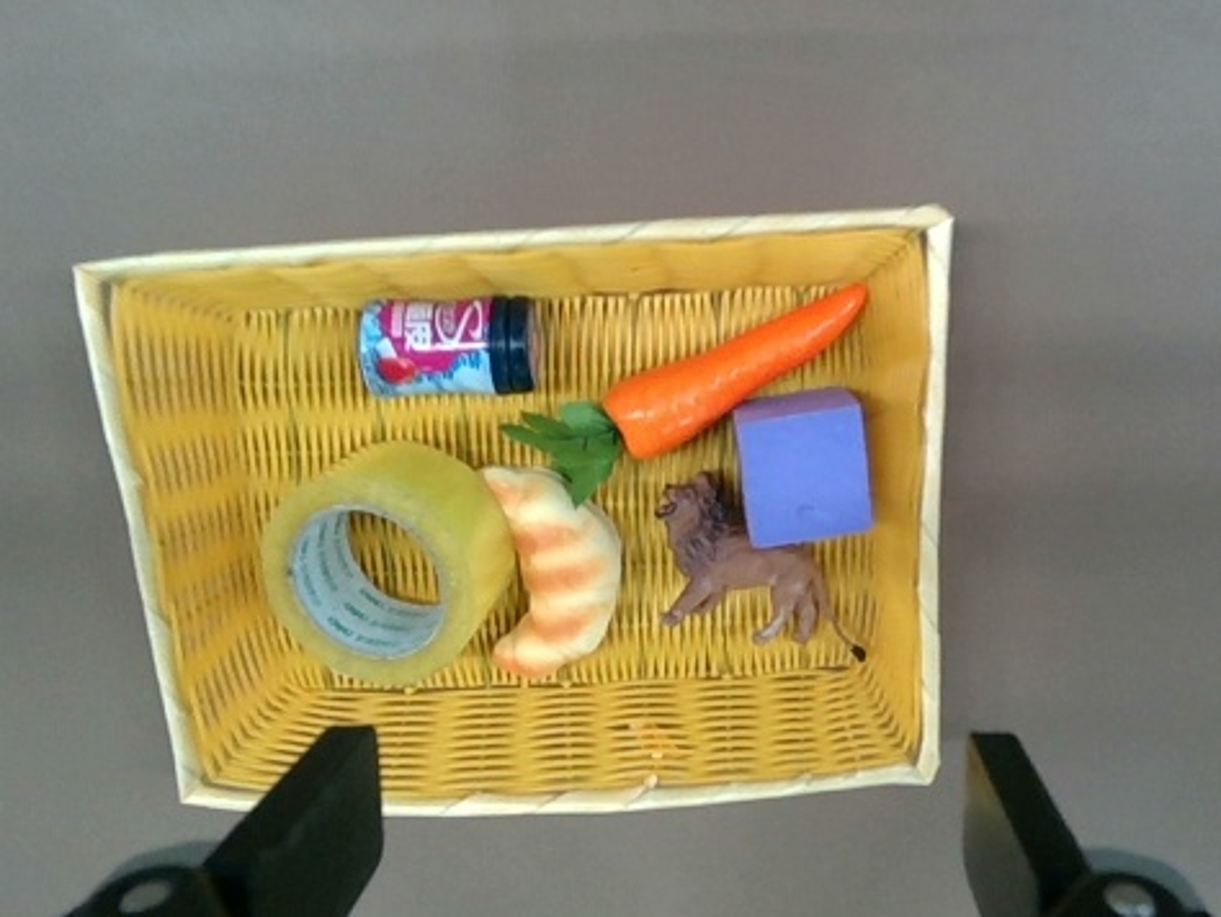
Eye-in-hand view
Input: After setting the jaws for the yellow basket @ (235,400) and then reaching for the tape, is the jaw gap too wide or too narrow?
Output: too wide
Input: If I push the tape from its left side, will it move away from the centre or toward the centre of the photo?
Output: toward the centre
Input: If you cut the picture in two and binned the half without the part of the yellow basket @ (235,400), which half, right or left, did you bin?
Output: right
Input: Could a hand that only just wraps around the yellow basket @ (235,400) manage to wrap around the tape?
Output: yes
Input: If this photo were printed as a transparency, would the tape appear on the left or right when viewed face-down?
Output: right
